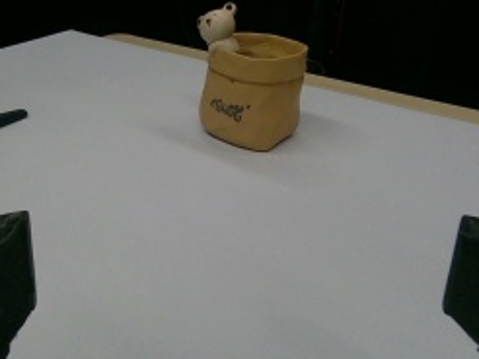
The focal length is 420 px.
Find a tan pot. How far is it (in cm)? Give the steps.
Position in the image: (250, 102)
Opposite edges: (205, 84), (299, 97)
Size in pixels = √((299 - 205)² + (97 - 84)²) = 95 px
True size ≈ 7.7 cm
Depth = focal length × true size / size in pixels = 420 × 7.7 / 95 = 34.0 cm
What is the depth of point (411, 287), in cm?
22.2
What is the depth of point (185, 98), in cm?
44.7
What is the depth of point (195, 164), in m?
0.333
